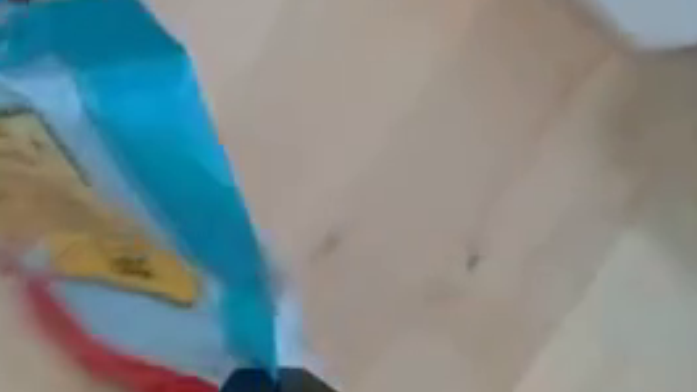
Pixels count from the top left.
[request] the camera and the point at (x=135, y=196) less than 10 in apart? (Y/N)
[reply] Y
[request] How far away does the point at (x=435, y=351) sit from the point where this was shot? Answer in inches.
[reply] 11.4 in
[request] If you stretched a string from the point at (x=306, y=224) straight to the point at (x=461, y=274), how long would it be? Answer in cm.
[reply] 5.6 cm
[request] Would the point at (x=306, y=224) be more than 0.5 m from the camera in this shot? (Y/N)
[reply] N
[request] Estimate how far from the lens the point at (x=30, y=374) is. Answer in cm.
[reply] 24.3 cm
